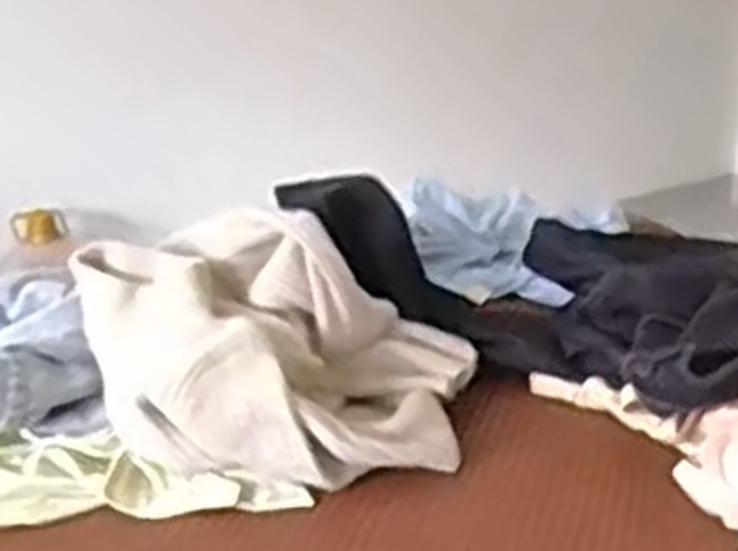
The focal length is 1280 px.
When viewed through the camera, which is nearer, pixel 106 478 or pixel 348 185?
pixel 106 478

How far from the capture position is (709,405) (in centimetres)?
114.4

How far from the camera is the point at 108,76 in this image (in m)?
2.074

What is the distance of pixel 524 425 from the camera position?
1.208 metres

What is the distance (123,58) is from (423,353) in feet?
3.429

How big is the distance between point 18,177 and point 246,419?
1179 millimetres

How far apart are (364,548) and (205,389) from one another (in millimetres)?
183

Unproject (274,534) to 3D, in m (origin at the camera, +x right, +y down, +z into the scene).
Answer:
(-0.076, 0.210, 1.047)

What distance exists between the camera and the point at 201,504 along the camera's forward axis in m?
1.091

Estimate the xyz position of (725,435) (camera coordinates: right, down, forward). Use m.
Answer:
(0.314, 0.141, 1.115)

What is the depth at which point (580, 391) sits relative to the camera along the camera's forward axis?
123.5 cm

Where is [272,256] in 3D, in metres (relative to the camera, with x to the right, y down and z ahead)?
(-0.086, -0.017, 1.168)

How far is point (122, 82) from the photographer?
6.914ft

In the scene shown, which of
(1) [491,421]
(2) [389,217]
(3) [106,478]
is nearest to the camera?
(3) [106,478]

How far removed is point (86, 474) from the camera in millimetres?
1104

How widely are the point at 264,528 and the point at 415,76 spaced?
172.6 cm

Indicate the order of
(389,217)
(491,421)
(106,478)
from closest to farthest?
(106,478)
(491,421)
(389,217)

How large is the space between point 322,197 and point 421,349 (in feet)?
0.742

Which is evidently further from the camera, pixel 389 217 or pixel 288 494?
pixel 389 217

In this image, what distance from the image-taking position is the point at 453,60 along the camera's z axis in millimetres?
2693

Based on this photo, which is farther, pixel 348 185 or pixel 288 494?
pixel 348 185

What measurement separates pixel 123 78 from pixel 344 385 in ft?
3.465

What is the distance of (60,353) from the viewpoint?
3.816 ft
